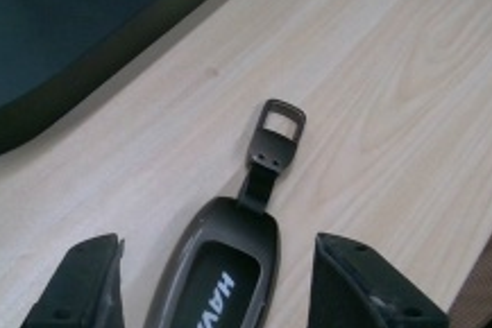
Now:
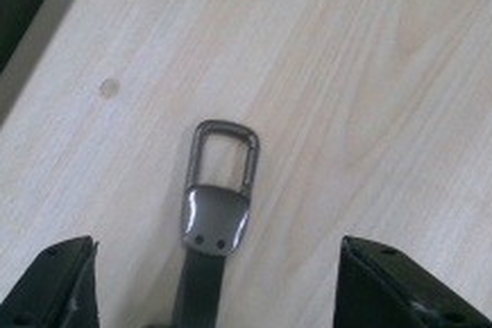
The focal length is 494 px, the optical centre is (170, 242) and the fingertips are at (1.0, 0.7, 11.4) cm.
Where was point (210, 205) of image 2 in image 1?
[271, 141]
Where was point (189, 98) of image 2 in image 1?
[262, 89]
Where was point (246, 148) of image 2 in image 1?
[295, 124]
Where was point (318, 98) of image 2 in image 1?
[345, 109]
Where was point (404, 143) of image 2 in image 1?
[400, 148]
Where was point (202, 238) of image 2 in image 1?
[263, 157]
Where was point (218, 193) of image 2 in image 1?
[277, 136]
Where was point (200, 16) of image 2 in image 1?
[275, 50]
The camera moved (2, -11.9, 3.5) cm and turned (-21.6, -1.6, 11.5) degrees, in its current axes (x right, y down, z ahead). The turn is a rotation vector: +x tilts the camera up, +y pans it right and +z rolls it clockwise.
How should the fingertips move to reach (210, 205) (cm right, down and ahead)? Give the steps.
Match in image 1: (271, 141)
Lens distortion: small
Without the rotation = (271, 141) rotated by (21.6, 1.6, -11.5) degrees = (258, -106)
Disparity in y = -106 - 205 = -311 px
Pixels from centre = -106 - 242 = -348 px
Depth = (focal length * move down - pixels from centre * move ahead) / disparity = (494 * (-11.9) - (-348) * 3.5) / (-311) = (-5878.6 - (-1218)) / (-311) = -4660.6 / (-311) = 15.0 cm
Right of the camera = (x - centre x) * depth / focal length = (210 - 170) * 15.0 / 494 = 1.2 cm
Down from the camera = (y - centre y) * depth / focal length = (205 - 242) * 15.0 / 494 = -1.1 cm
From the fingertips = (right, down, depth) - fingertips = (1.2, -1.1, 15.0) - (1.0, 0.7, 11.4) = (0.2, -1.8, 3.6) cm
Is that point where the fingertips would close? no
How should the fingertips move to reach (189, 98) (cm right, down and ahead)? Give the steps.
Match in image 1: (262, 89)
Lens distortion: small
Without the rotation = (262, 89) rotated by (21.6, 1.6, -11.5) degrees = (238, -179)
Disparity in y = -179 - 98 = -277 px
Pixels from centre = -179 - 242 = -421 px
Depth = (focal length * move down - pixels from centre * move ahead) / disparity = (494 * (-11.9) - (-421) * 3.5) / (-277) = (-5878.6 - (-1473.5)) / (-277) = -4405.1 / (-277) = 15.9 cm
Right of the camera = (x - centre x) * depth / focal length = (189 - 170) * 15.9 / 494 = 0.6 cm
Down from the camera = (y - centre y) * depth / focal length = (98 - 242) * 15.9 / 494 = -4.6 cm
From the fingertips = (right, down, depth) - fingertips = (0.6, -4.6, 15.9) - (1.0, 0.7, 11.4) = (-0.4, -5.3, 4.5) cm
Is that point where the fingertips would close? no
